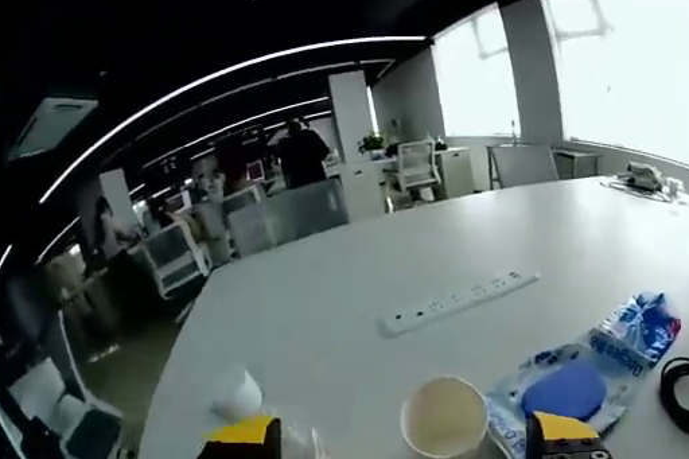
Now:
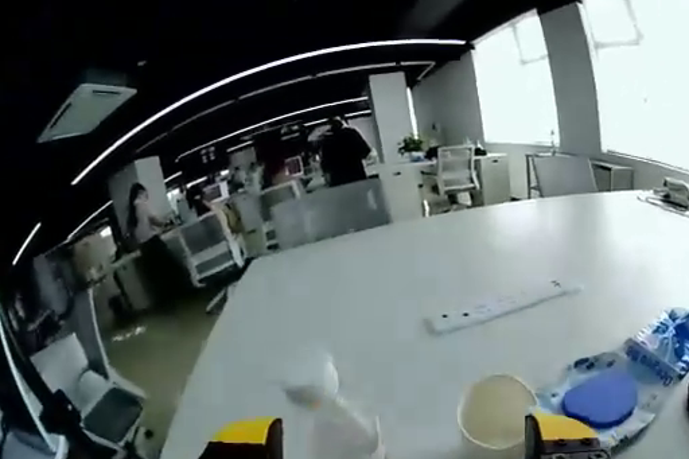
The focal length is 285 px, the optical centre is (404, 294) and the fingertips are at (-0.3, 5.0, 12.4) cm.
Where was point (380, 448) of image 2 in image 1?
out of view
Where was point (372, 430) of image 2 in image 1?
[306, 442]
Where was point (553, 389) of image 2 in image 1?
[512, 387]
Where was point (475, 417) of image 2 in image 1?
[420, 424]
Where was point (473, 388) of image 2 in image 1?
[418, 393]
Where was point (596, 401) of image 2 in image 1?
[561, 397]
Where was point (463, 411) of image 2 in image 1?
[407, 418]
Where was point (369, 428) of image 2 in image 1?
[303, 441]
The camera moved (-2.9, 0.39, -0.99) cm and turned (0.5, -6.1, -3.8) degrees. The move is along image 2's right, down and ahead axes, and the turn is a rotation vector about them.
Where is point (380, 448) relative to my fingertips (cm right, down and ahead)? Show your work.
Match in image 1: out of view, so can't triangulate
Depth ~ 16.6 cm
Right of the camera ~ -1.6 cm
Down from the camera ~ 10.1 cm
Offset = (right, down, depth) - fingertips = (-1.6, 10.1, 16.6) - (-0.3, 5.0, 12.4) = (-1.3, 5.1, 4.2) cm
Between the fingers? no
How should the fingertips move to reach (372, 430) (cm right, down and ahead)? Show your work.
Match in image 1: (306, 442)
Lens distortion: too large to triangulate
Depth ~ 16.6 cm
Right of the camera ~ -2.0 cm
Down from the camera ~ 8.7 cm
Offset = (right, down, depth) - fingertips = (-2.0, 8.7, 16.6) - (-0.3, 5.0, 12.4) = (-1.7, 3.7, 4.2) cm
Between the fingers? no
